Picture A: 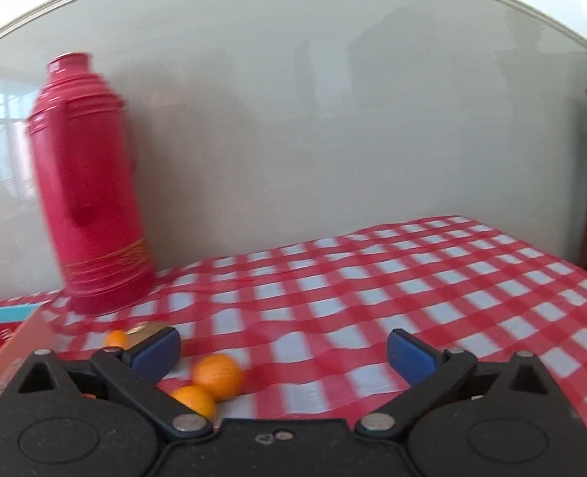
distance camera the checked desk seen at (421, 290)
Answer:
around 0.353 meters
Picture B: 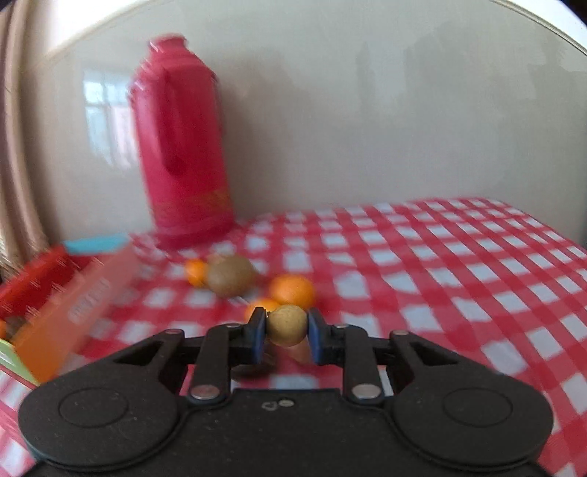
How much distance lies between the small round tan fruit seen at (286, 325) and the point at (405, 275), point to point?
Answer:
around 0.209 meters
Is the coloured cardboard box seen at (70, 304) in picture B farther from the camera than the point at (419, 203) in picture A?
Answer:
no
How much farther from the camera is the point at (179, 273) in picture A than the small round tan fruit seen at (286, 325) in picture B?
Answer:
0.352 meters
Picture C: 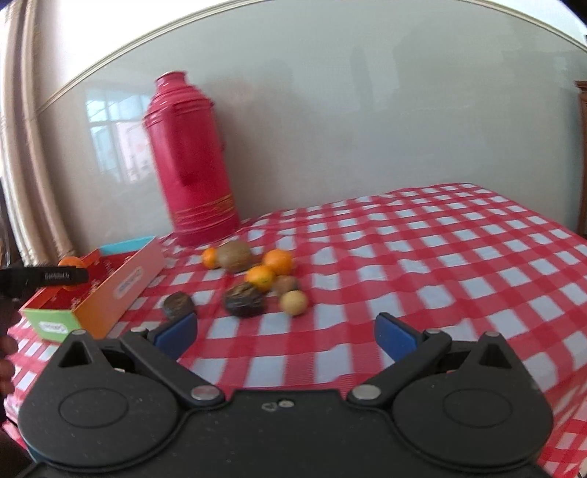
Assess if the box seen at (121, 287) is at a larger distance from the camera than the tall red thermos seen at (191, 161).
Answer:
no
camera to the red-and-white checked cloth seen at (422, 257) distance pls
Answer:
around 0.321 meters
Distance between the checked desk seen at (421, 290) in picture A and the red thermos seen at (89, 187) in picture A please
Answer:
around 0.422 meters
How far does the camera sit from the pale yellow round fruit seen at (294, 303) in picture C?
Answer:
around 0.266 meters
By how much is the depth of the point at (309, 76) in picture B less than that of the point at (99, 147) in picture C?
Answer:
0.161 meters
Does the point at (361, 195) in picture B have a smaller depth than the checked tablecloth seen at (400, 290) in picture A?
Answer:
no
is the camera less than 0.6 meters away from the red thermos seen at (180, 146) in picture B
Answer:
yes
